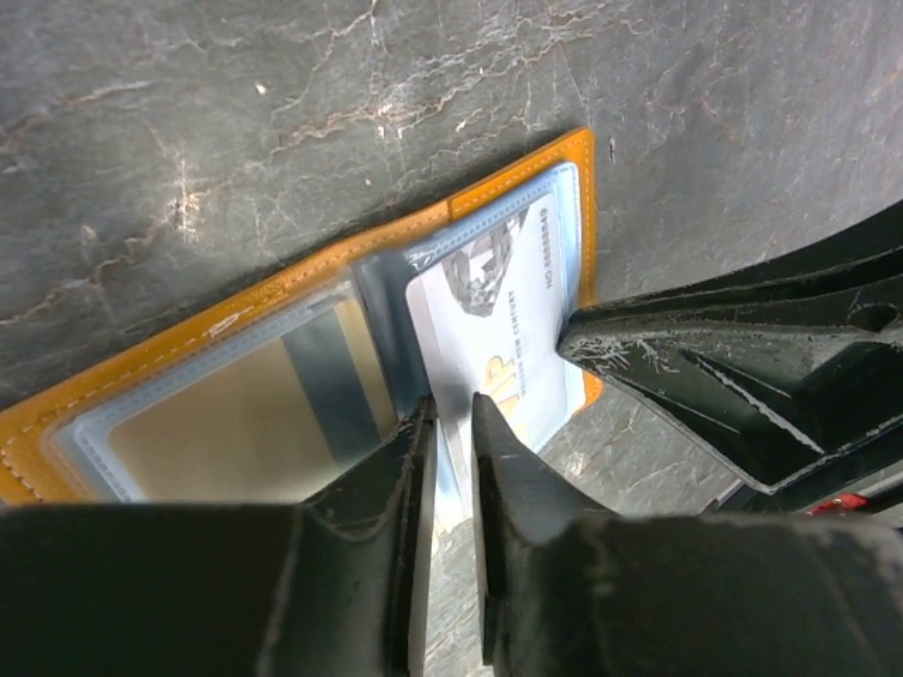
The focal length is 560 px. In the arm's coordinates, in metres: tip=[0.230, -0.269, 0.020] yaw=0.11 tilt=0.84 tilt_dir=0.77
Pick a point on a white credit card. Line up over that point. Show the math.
White credit card: at (497, 318)
Where the gripper would land: (441, 407)
Offset right in the picture ~ 0.019 m
Offset up in the picture ~ 0.021 m
Picture right, in the arm's axes = (cos(yaw), sin(yaw)) = (cos(0.11), sin(0.11)) = (0.994, 0.110)
Picture up, in the arm's axes = (-sin(yaw), cos(yaw)) = (-0.110, 0.994)
Move = offset right * picture right + offset up * picture up = 0.019 * (0.994, 0.110) + 0.021 * (-0.110, 0.994) = (0.017, 0.023) m
New position = tip + move = (0.230, -0.269) + (0.017, 0.023) = (0.247, -0.246) m
Distance to move = sqrt(0.017**2 + 0.023**2) = 0.029 m
Lined up already (within 0.02 m)? 0.029 >= 0.02, so no
